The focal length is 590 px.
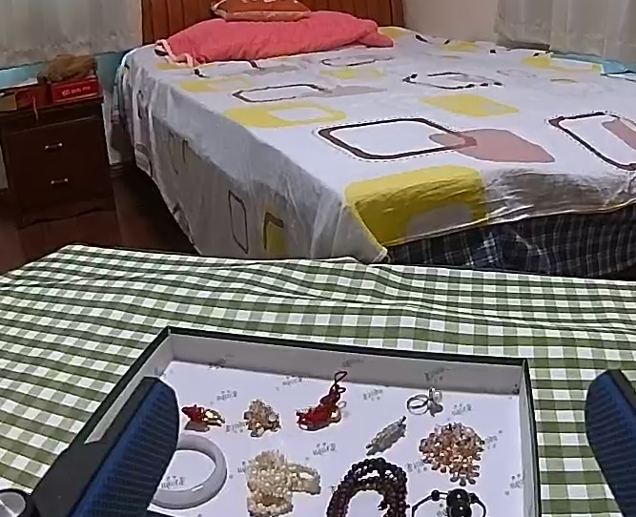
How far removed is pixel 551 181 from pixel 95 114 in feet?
6.088

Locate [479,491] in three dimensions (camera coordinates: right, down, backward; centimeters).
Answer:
(11.0, 16.6, -37.9)

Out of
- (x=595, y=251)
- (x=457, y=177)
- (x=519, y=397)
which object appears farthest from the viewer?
(x=595, y=251)

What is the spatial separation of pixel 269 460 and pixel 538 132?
34.81 inches

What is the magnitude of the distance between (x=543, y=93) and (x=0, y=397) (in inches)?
52.98

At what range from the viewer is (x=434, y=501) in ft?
1.232

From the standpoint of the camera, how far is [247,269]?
2.328 ft

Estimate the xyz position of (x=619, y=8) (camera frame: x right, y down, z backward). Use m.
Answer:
(0.985, -0.829, -1.622)

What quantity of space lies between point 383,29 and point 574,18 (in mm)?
1106

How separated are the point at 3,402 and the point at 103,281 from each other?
235mm

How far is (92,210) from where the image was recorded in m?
2.305

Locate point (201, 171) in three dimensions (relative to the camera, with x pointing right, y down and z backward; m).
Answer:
(-0.268, -0.196, -1.311)

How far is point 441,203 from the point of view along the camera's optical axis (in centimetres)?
78.8

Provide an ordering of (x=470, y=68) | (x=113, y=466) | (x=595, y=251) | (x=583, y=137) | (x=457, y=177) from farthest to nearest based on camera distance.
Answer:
(x=470, y=68) → (x=583, y=137) → (x=595, y=251) → (x=457, y=177) → (x=113, y=466)

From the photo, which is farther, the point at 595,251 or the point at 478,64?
the point at 478,64

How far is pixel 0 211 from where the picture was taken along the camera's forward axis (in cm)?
238.8

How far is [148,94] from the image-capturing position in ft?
6.151

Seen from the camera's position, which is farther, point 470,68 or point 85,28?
point 85,28

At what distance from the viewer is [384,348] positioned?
0.545m

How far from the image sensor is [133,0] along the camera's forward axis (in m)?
2.267

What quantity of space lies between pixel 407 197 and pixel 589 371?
0.361m

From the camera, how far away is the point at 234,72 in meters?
1.813

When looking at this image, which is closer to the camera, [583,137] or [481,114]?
[583,137]
